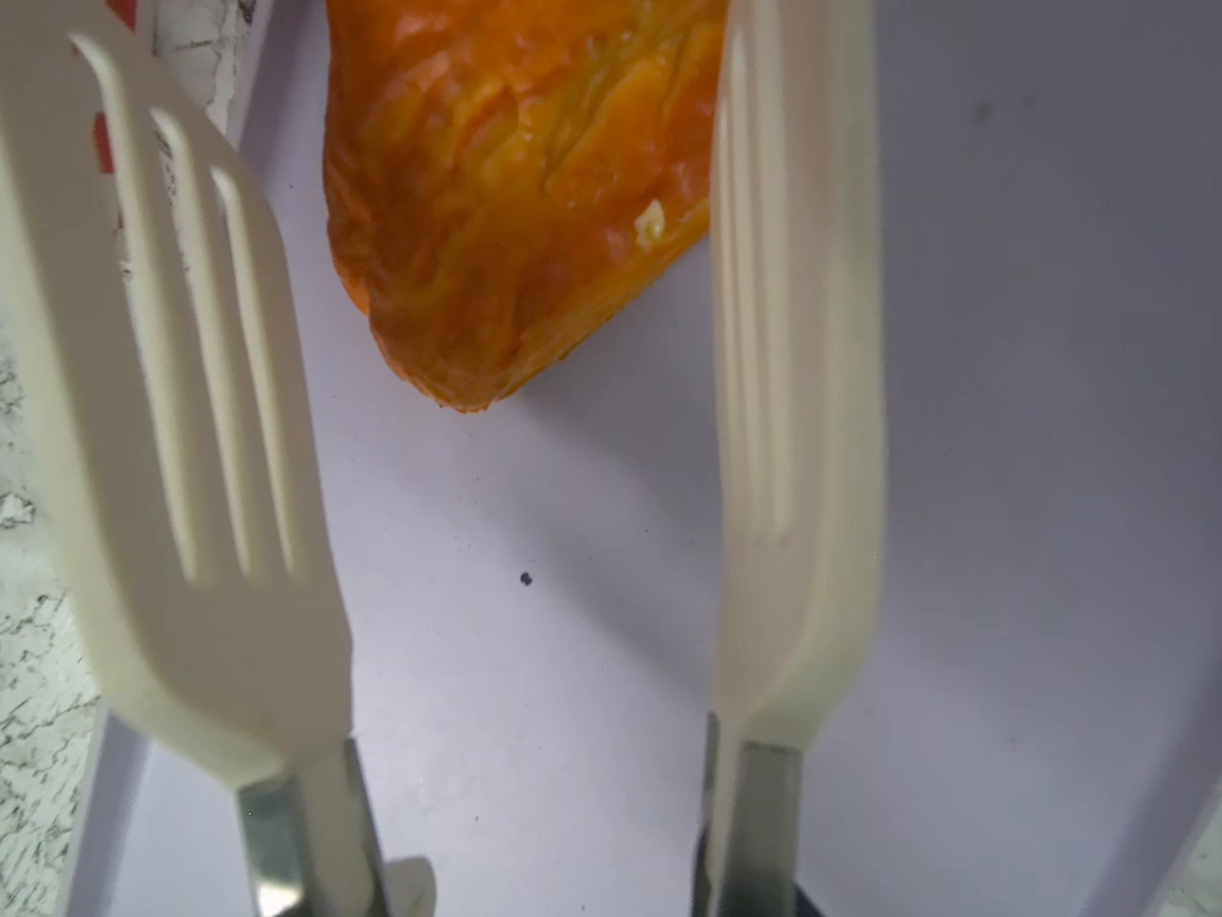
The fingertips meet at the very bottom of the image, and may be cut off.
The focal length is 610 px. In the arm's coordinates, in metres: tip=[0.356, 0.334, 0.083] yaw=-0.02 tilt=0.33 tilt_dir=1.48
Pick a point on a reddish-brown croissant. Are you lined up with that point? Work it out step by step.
Reddish-brown croissant: pixel (511, 184)
Spot straight below the gripper: (534, 690)
Error right in the picture ≈ -0.004 m
Error up in the picture ≈ 0.103 m
Picture right, in the arm's axes = (cos(yaw), sin(yaw)) = (cos(-0.02), sin(-0.02)) = (1.000, -0.020)
Picture up, in the arm's axes = (-sin(yaw), cos(yaw)) = (0.020, 1.000)
Move = error right * picture right + error up * picture up = -0.004 * (1.000, -0.020) + 0.103 * (0.020, 1.000) = (-0.002, 0.103) m
Target = tip + move = (0.356, 0.334) + (-0.002, 0.103) = (0.354, 0.437) m
Distance to move = sqrt((-0.002)^2 + 0.103^2) = 0.103 m
Lined up (within 0.02 m)? 0.103 >= 0.02, so no
